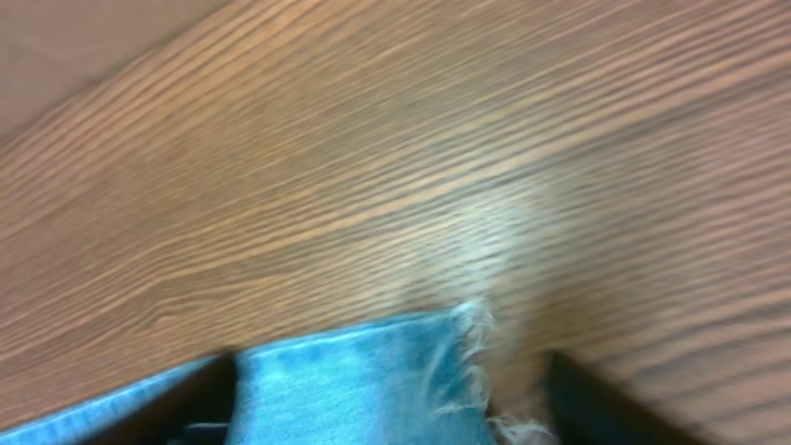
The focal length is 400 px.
| gripper move toward the denim | Left 1.4 cm, then down 8.1 cm, then forward 7.2 cm. |
